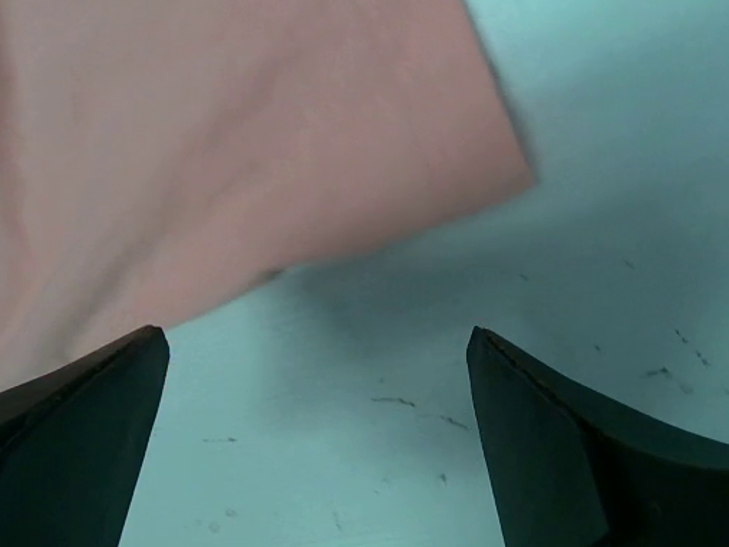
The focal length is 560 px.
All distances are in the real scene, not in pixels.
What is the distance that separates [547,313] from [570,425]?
0.294 feet

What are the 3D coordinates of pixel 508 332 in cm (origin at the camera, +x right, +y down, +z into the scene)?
(4.5, 1.9, 17.9)

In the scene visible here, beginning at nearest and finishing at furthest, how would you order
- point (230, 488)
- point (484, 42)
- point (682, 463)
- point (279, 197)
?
point (682, 463)
point (484, 42)
point (279, 197)
point (230, 488)

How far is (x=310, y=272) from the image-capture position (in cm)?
18.7

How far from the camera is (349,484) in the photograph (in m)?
0.22

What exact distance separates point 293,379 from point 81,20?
0.14 meters

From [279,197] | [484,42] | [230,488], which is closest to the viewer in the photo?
[484,42]

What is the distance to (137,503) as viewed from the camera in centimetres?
25.6

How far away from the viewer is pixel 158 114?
0.18m

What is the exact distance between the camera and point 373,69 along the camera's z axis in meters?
0.16

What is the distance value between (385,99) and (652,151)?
0.237 feet

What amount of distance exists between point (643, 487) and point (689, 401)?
0.411 feet

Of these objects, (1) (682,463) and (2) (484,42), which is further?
(2) (484,42)

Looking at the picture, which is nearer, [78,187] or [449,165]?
[449,165]

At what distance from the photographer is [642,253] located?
0.525 feet

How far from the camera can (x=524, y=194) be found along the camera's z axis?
161mm

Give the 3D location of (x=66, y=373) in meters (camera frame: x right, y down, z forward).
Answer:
(-0.057, 0.019, 0.105)

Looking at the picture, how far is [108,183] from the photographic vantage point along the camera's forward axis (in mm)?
192

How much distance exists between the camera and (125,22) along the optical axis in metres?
0.17

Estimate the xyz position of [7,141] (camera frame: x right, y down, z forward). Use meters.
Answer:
(-0.128, -0.048, 0.195)

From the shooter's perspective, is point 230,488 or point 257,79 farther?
point 230,488

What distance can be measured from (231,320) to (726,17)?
16.8 centimetres

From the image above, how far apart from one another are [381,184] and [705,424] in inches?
4.87
